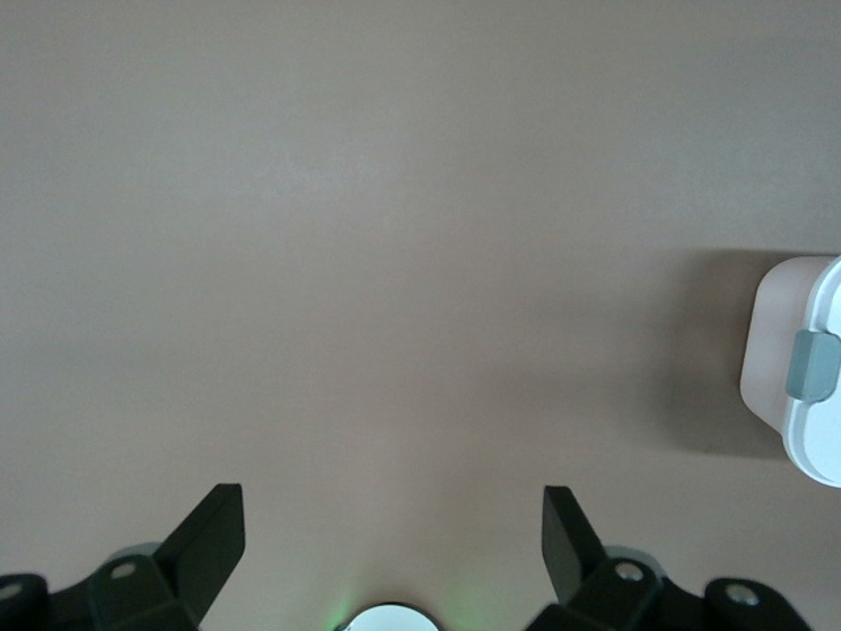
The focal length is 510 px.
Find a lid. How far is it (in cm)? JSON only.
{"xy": [812, 423], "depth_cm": 47.3}
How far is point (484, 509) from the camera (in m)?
0.677
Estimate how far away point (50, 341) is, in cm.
67.2
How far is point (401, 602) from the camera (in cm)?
71.0
